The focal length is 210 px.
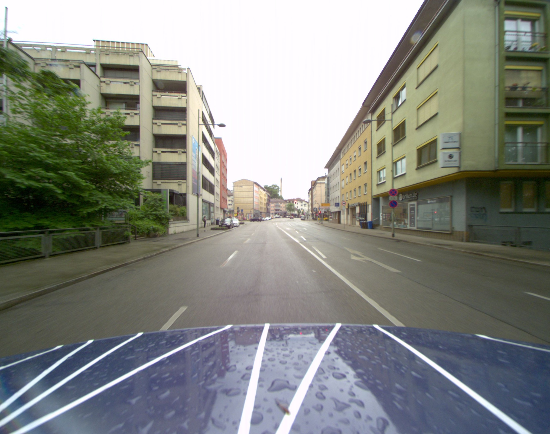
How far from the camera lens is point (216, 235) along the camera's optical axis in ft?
62.4

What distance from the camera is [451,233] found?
13226 mm

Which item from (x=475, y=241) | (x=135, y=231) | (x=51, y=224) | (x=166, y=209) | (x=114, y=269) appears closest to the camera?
(x=114, y=269)

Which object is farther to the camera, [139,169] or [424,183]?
[424,183]

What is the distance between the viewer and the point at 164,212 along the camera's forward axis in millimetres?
16627

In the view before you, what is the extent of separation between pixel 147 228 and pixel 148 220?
57.2 inches

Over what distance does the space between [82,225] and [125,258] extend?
3.23 m

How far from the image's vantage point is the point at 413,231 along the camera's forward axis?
17482 millimetres

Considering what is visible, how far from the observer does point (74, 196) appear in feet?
31.6

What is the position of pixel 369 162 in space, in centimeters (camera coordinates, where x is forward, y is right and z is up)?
(2715, 1189, 682)

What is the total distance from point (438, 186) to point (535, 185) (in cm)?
437

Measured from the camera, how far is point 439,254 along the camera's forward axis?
980 cm

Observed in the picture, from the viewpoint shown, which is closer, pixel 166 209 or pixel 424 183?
pixel 424 183

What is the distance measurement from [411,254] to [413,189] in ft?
30.3

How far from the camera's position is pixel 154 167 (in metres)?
22.6

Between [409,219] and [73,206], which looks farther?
[409,219]

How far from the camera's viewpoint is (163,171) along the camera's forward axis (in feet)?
74.8

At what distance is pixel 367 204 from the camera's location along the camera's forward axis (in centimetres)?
2796

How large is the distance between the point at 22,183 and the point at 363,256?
13.2m

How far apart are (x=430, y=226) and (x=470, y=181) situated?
4084 mm

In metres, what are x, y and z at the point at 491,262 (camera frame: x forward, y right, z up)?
(8.09, 7.97, -1.67)

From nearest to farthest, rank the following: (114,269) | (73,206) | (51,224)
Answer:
1. (114,269)
2. (51,224)
3. (73,206)

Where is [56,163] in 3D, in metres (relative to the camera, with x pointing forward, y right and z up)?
(8.83, -9.49, 2.30)
